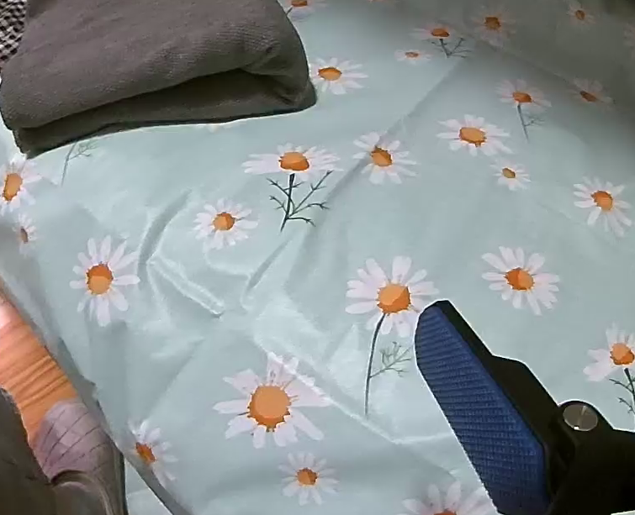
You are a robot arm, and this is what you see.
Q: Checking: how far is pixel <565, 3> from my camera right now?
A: 20.7 in.
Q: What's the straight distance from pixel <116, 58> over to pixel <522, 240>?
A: 13.6 in.
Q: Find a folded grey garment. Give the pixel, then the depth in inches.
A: <156, 43>, 14.7 in
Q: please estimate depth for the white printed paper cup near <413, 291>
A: White printed paper cup not visible.
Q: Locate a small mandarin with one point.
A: Not in frame.
